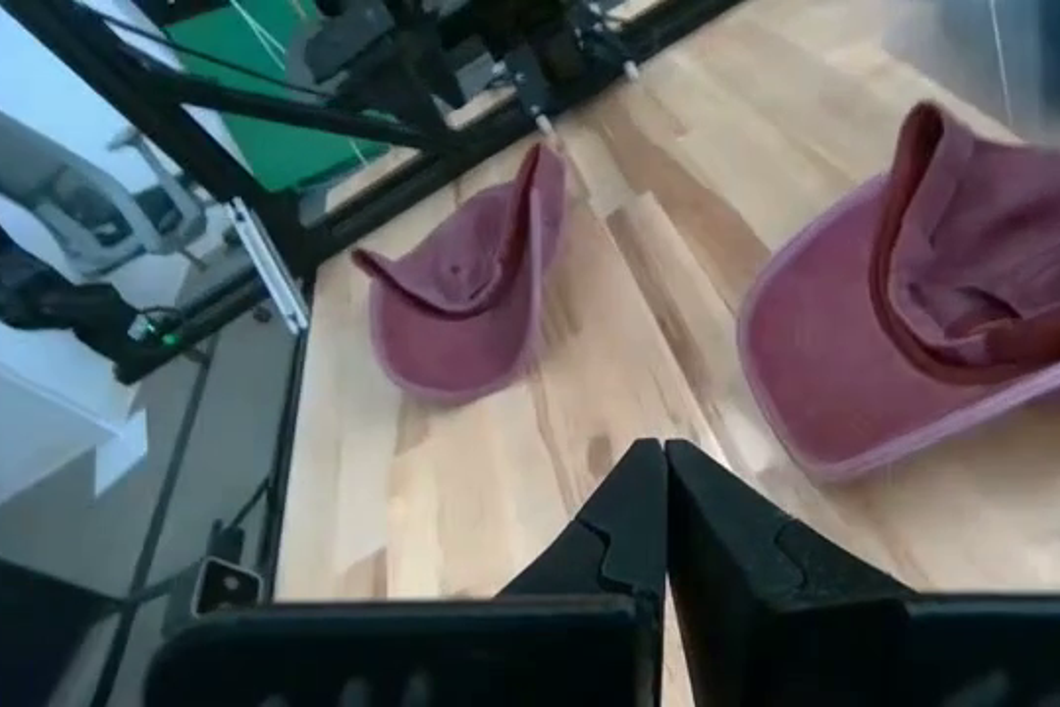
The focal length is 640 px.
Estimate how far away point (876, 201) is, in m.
0.34
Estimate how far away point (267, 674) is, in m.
0.04
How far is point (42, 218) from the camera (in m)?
2.52
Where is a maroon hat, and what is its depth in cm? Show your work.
Location: (456, 295)
Opposite edges: (376, 349), (556, 245)
Size in the image = sqrt((556 - 376)**2 + (349 - 245)**2) = 208 px
True size ~ 16.1 cm
Depth = focal length * true size / size in the image = 640 * 16.1 / 208 = 49.5 cm
